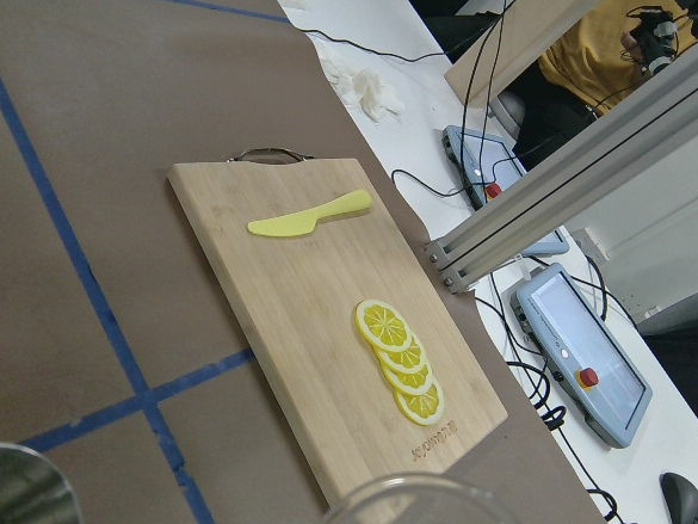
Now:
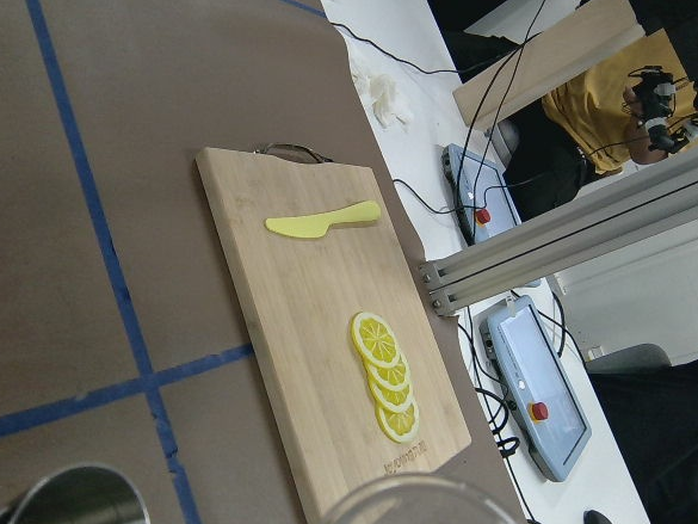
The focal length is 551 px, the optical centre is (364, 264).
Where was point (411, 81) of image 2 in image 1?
[397, 72]
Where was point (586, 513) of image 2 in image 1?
[661, 476]
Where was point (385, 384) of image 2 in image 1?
[400, 369]
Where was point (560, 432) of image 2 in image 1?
[616, 396]
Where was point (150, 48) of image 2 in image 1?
[108, 80]
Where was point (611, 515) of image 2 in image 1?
[690, 474]
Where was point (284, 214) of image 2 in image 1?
[267, 216]
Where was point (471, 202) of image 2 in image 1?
[479, 178]
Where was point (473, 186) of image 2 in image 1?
[478, 163]
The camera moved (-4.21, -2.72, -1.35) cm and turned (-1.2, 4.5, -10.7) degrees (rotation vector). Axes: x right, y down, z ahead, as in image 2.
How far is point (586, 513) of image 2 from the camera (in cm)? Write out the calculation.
In image 1: (661, 476)
Lens distortion: small
Without the rotation = (661, 476) rotated by (1.2, -4.5, 10.7) degrees = (565, 501)
Parallax in x = 565 - 586 = -21 px
Pixels from centre = 565 - 364 = 201 px
Depth = (focal length * move right - pixels from centre * move ahead) / parallax = (551 * (-4.21) - 201 * (-1.35)) / (-21) = (-2319.71 - (-271.35)) / (-21) = -2048.36 / (-21) = 97.5 cm
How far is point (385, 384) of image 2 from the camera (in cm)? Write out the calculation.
In image 1: (400, 369)
Lens distortion: small
Without the rotation = (400, 369) rotated by (1.2, -4.5, 10.7) degrees = (338, 358)
Parallax in x = 338 - 385 = -47 px
Pixels from centre = 338 - 364 = -26 px
Depth = (focal length * move right - pixels from centre * move ahead) / parallax = (551 * (-4.21) - (-26) * (-1.35)) / (-47) = (-2319.71 - 35.1) / (-47) = -2354.81 / (-47) = 50.1 cm
